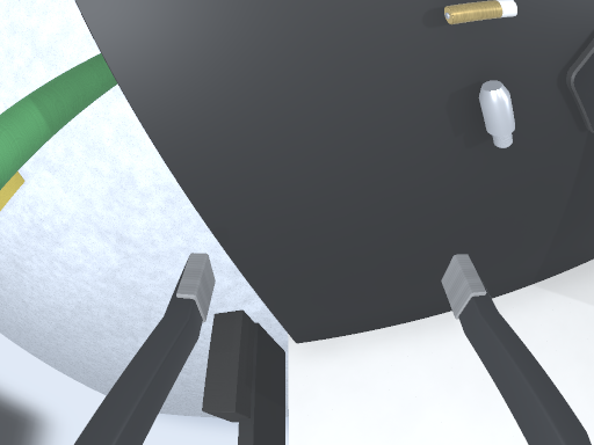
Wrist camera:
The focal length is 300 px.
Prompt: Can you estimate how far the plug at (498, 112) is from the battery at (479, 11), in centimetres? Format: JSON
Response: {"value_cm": 6.0}

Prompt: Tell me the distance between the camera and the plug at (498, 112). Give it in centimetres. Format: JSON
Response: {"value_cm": 14.0}

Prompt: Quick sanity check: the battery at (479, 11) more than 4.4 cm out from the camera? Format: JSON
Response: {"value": true}

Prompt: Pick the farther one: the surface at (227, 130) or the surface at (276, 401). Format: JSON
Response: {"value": "surface at (276, 401)"}

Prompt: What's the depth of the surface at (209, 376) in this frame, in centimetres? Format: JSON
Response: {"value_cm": 123.7}

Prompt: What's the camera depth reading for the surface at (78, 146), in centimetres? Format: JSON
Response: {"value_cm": 79.9}

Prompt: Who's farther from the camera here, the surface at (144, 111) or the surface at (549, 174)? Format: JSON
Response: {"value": "surface at (549, 174)"}

